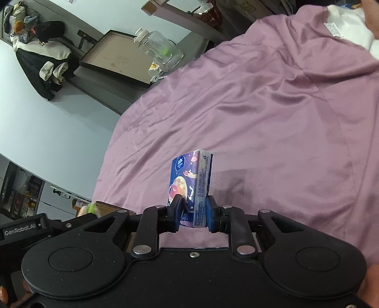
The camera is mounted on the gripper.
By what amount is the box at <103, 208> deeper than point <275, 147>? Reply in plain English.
4.5 centimeters, approximately.
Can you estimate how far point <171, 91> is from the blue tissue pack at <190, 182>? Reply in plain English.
Looks like 36.8 centimeters.
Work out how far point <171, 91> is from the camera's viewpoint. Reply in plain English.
I'd estimate 44.8 centimeters.
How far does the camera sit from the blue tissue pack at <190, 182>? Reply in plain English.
I'd say 14.0 centimeters.
